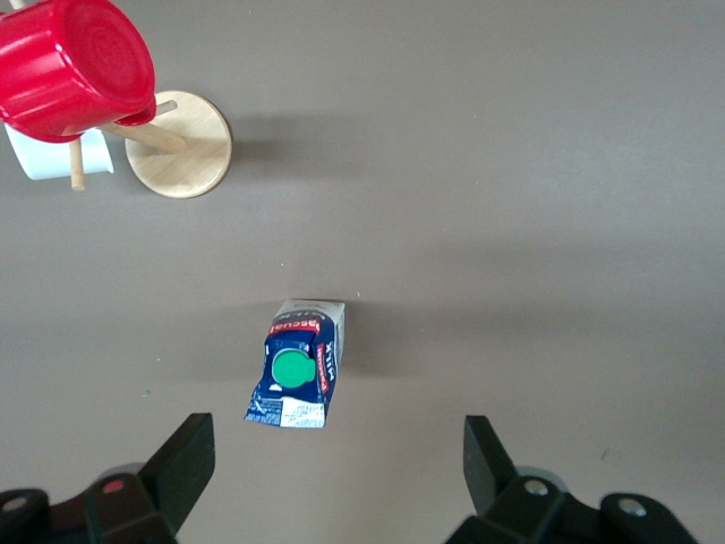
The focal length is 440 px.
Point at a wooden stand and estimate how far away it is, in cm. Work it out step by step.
Location: (187, 172)
Edge pixels: (150, 189), (212, 105)
Apparent size = √((212 - 150)² + (189 - 105)²) = 104 px
Real size ≈ 12.5 cm
Distance from the camera = focal length · real size / apparent size = 440 · 12.5 / 104 = 52.9 cm
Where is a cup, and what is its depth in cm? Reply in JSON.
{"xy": [43, 161], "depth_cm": 37.0}
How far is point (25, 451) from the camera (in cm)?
58.9
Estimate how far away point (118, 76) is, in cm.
25.7
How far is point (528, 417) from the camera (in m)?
0.59
